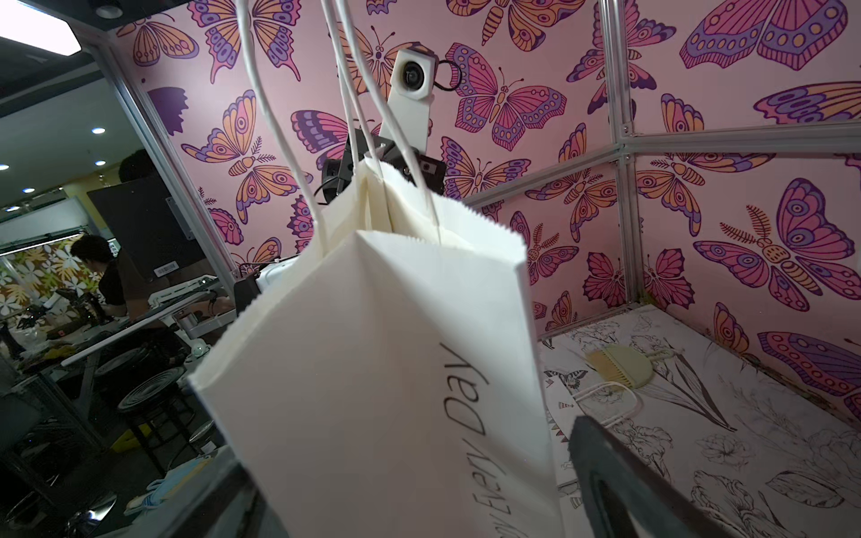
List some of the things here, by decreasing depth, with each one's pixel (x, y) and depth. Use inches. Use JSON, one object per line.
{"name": "black stool", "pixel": [158, 395], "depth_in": 63.6}
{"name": "black monitor", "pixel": [142, 214], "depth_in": 29.4}

